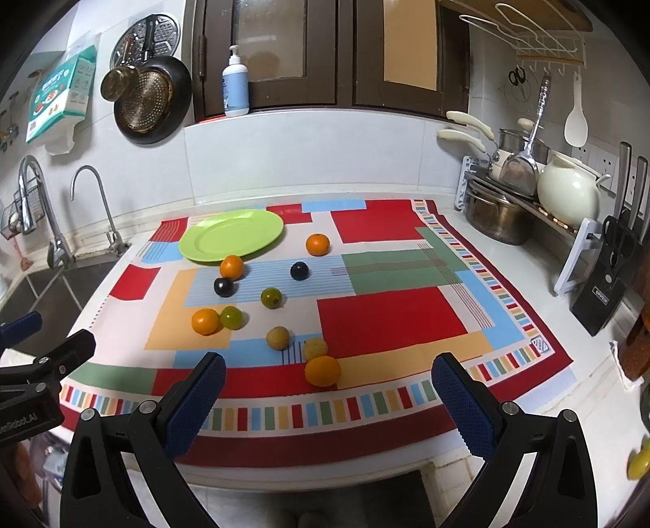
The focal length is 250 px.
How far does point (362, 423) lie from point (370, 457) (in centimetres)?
3.5

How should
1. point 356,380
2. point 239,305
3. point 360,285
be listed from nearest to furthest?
point 356,380
point 239,305
point 360,285

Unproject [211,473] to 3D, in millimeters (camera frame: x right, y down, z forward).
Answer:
(-103, 171, 152)

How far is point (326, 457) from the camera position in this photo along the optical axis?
0.176 meters

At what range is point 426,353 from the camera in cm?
26.7

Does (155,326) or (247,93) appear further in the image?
(247,93)

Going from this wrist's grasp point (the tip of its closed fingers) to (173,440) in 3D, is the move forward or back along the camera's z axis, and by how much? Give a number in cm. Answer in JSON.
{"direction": "back", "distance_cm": 7.4}

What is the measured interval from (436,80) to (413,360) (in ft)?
2.373

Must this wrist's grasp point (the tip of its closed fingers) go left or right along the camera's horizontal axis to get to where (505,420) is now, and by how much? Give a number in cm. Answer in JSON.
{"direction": "right", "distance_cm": 5.5}

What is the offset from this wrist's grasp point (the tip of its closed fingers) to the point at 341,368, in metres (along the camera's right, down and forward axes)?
(0.013, 0.058, 0.125)

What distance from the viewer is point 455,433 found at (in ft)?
0.602

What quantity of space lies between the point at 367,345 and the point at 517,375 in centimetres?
19.9

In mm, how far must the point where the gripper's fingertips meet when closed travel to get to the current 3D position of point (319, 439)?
122

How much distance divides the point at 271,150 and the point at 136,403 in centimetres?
54.6

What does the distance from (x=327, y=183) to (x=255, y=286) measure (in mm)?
347

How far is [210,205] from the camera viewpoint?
1.810ft

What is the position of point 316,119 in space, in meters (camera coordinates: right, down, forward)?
(-0.027, -0.360, 0.482)

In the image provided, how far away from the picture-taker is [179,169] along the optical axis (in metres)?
0.489

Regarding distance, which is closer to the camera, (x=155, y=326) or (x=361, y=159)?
(x=155, y=326)

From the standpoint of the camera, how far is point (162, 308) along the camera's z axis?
316mm

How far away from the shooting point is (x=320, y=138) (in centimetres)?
51.2

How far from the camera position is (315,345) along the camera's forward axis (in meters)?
0.251

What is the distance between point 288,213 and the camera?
562mm

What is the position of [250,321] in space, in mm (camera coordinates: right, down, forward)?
(-100, 54, 306)

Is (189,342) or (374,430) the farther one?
(189,342)

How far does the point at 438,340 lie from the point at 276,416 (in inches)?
8.11

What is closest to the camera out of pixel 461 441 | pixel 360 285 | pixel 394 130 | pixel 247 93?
pixel 461 441
